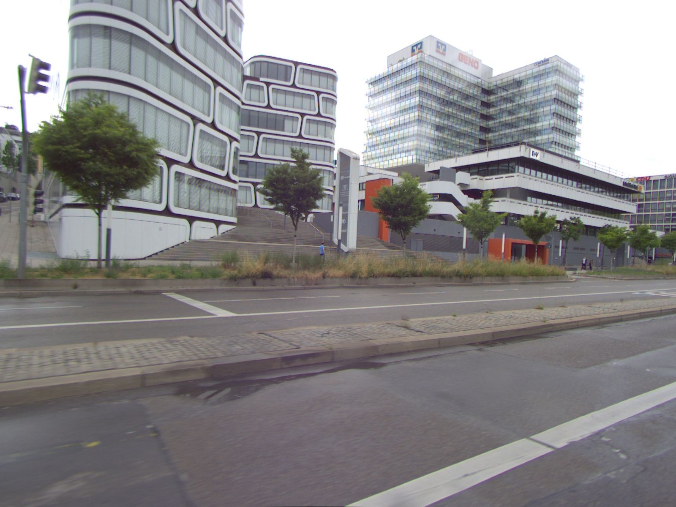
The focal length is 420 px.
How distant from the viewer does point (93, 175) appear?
1471 cm

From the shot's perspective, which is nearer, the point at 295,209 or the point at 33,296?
the point at 33,296

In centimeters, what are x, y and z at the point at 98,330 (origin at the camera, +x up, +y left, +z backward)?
(-135, 439, -738)

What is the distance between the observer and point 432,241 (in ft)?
189

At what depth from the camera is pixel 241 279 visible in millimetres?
17752

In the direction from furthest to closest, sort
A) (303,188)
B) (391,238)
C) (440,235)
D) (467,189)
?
(467,189)
(440,235)
(391,238)
(303,188)

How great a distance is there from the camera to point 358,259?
22.4m

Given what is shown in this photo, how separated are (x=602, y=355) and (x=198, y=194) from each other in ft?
95.5

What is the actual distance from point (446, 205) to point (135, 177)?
5308 centimetres

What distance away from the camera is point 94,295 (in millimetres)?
14030

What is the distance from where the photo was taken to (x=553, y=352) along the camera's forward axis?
7.11 metres

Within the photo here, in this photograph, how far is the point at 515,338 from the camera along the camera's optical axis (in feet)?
28.0

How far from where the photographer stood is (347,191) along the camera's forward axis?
36190 millimetres

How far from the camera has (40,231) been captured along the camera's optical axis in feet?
119

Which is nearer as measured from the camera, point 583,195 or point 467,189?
point 467,189

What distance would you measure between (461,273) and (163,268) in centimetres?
1772

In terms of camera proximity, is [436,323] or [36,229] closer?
[436,323]

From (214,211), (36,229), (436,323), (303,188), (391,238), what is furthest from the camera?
(391,238)

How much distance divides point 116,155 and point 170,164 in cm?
1355

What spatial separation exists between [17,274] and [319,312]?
1055cm

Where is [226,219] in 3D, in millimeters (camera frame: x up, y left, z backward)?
(2740, 9574, -35065)

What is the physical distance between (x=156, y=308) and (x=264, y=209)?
46977 mm

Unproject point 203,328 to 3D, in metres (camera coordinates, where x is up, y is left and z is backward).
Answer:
(-1.39, 2.61, -7.87)
